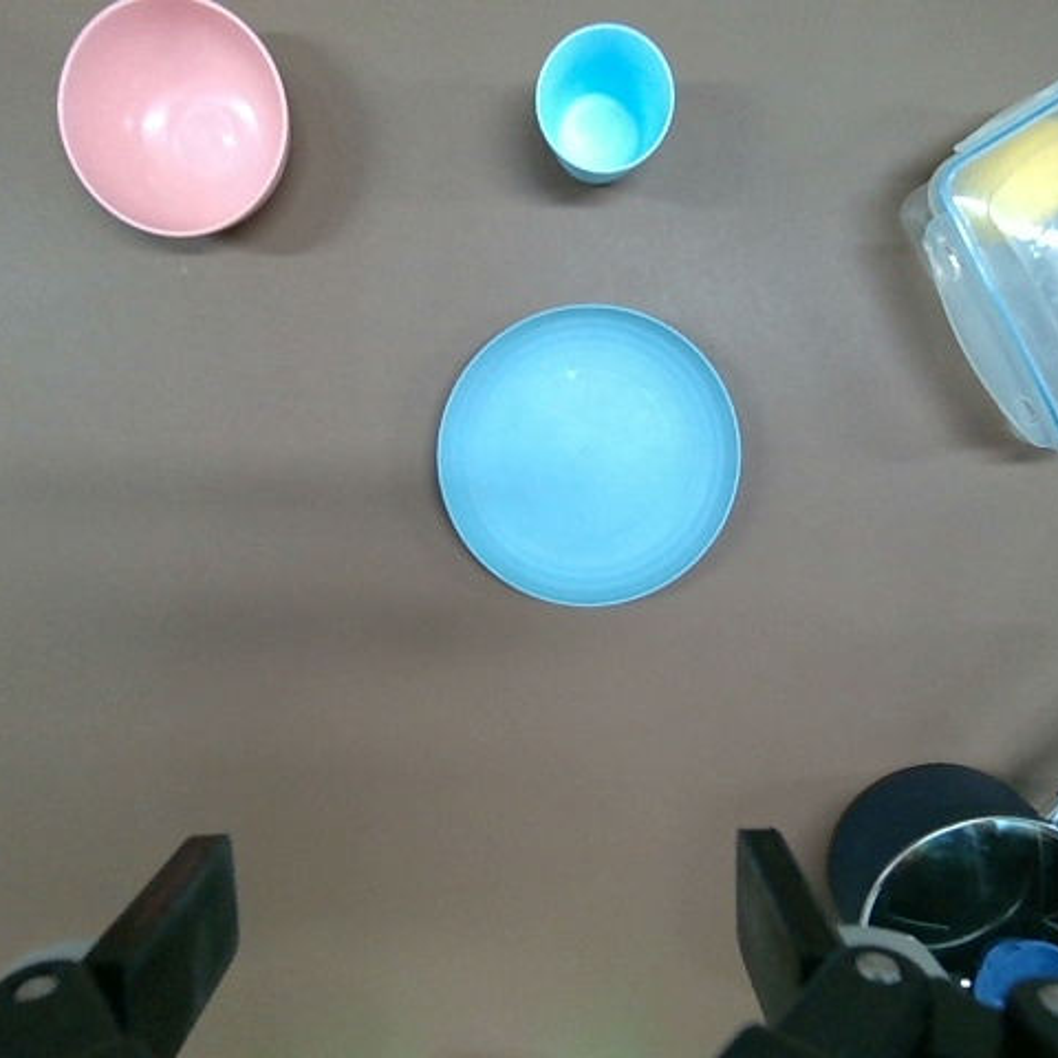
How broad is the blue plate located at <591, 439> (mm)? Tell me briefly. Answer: The real-world width of the blue plate located at <591, 439> is close to 202 mm.
